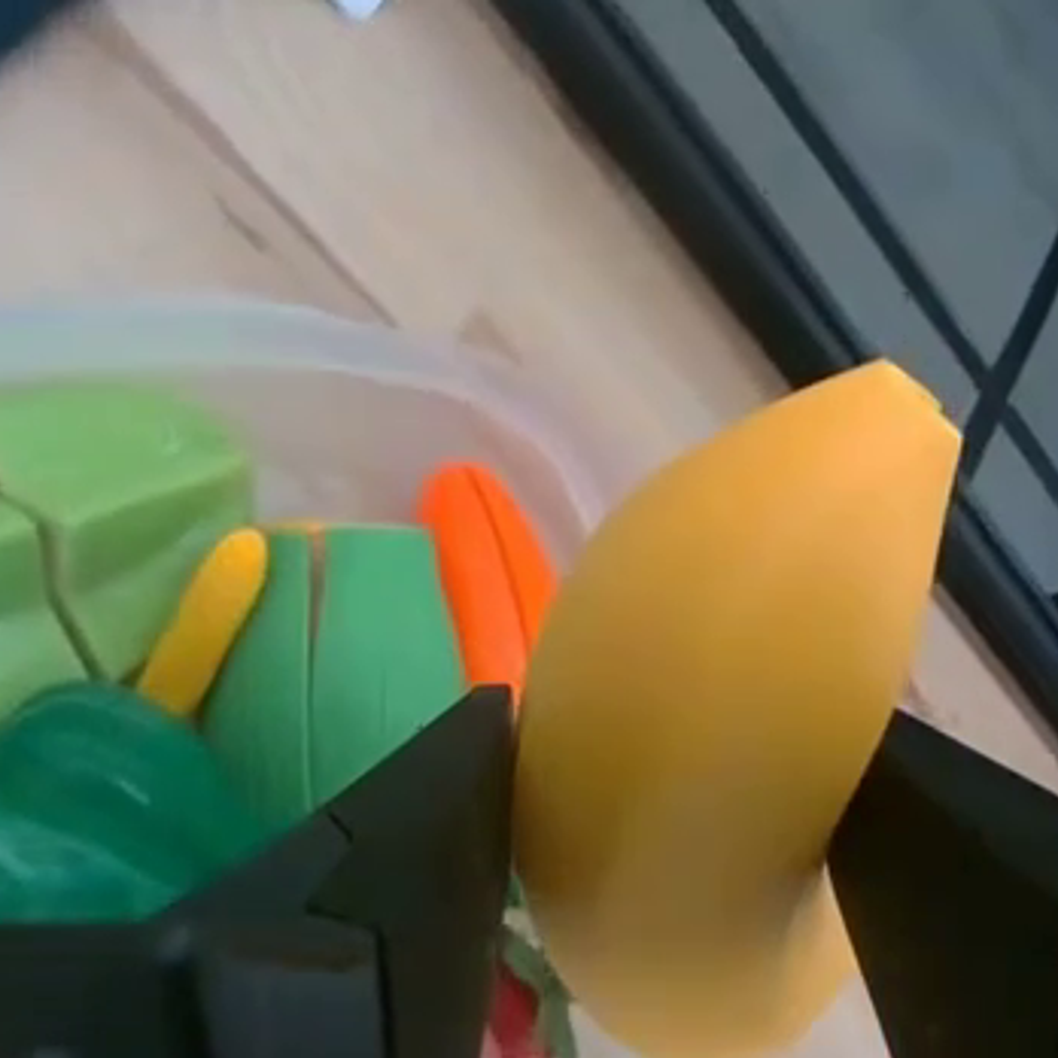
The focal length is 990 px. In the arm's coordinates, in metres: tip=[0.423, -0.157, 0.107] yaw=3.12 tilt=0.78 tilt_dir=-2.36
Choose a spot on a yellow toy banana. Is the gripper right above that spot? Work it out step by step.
Yellow toy banana: at (740, 606)
Going straight down, the gripper lands at: (295, 724)
Offset right in the image ≈ -0.016 m, ignoring height (the point only appears right of the landing spot because of the viewpoint)
Offset up in the image ≈ 0.009 m
Image right, in the arm's axes = (cos(yaw), sin(yaw)) = (cos(3.12), sin(3.12)) = (-1.000, 0.022)
Image up, in the arm's axes = (-sin(yaw), cos(yaw)) = (-0.022, -1.000)
Move = offset right × image right + offset up × image up = -0.016 × (-1.000, 0.022) + 0.009 × (-0.022, -1.000) = (0.016, -0.009) m
New position = tip + move = (0.423, -0.157) + (0.016, -0.009) = (0.439, -0.166) m
Distance to move = √(0.016² + (-0.009)²) = 0.018 m
Lined up (within 0.02 m)? 0.018 < 0.02, so yes
